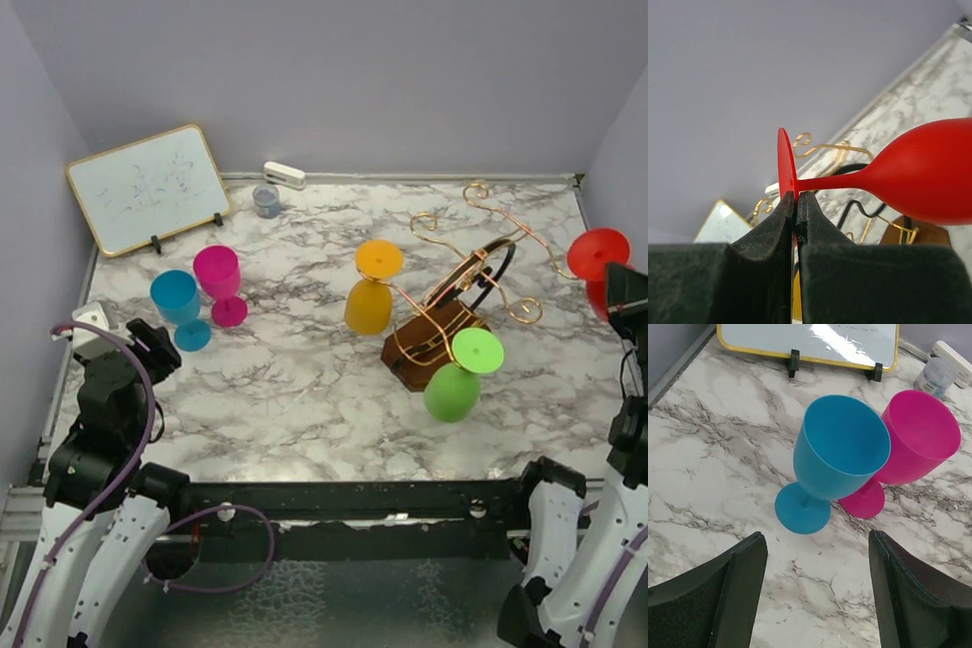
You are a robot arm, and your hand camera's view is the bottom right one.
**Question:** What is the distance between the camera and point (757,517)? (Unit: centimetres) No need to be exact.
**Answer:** I'd estimate 39 cm.

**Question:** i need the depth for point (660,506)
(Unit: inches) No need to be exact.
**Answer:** Depth: 14 in.

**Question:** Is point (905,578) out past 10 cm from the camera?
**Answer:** No

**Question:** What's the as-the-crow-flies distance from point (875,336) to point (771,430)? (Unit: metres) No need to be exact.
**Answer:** Close to 0.25 m.

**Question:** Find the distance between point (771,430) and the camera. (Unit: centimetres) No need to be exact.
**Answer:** The camera is 45 cm from point (771,430).

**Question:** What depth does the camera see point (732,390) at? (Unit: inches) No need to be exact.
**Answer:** Somewhere near 18 in.

